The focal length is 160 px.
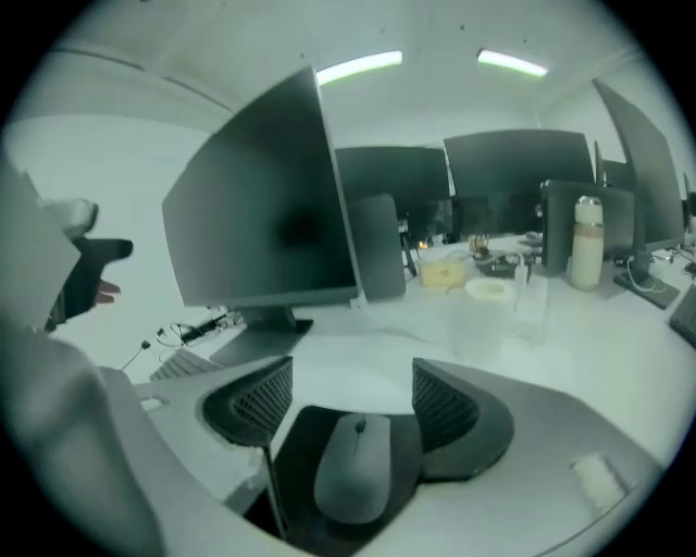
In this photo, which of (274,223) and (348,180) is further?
(348,180)

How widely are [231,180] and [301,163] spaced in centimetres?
13.3

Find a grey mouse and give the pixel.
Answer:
(357, 467)

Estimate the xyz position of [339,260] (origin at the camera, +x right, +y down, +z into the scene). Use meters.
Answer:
(-0.009, -0.021, 0.190)

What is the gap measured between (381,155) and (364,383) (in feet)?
2.169

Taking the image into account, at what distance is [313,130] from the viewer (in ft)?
0.492

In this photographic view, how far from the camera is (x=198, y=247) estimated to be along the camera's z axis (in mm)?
270

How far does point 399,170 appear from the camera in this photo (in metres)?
0.530

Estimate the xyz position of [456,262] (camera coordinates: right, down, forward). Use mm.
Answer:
(295, -42, 400)

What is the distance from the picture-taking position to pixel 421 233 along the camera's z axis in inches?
24.00

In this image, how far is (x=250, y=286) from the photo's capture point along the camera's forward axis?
0.807 ft

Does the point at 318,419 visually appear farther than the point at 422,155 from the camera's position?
No

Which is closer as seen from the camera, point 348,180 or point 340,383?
point 340,383

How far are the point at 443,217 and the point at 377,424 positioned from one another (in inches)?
28.57

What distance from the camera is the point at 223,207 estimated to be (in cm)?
22.0

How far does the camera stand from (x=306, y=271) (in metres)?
0.207

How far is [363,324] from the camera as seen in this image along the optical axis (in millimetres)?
347

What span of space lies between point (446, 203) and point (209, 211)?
782mm
